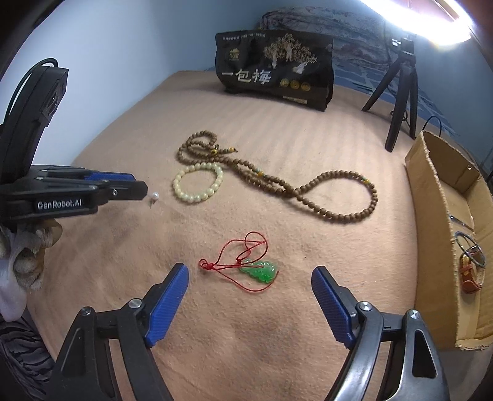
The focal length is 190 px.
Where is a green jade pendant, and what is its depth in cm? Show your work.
Position in the image: (264, 270)
Edge pixels: (254, 277), (263, 260)
Size in pixels = sqrt((263 - 254)^2 + (277 - 260)^2) = 19 px
Physical size ≈ 1.6 cm
Distance = focal length * physical size / size in pixels = 190 * 1.6 / 19 = 16.0 cm
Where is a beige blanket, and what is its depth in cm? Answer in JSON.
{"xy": [231, 343], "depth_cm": 12.1}
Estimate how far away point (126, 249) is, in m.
0.171
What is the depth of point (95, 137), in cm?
33.0
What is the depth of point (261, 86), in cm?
29.9
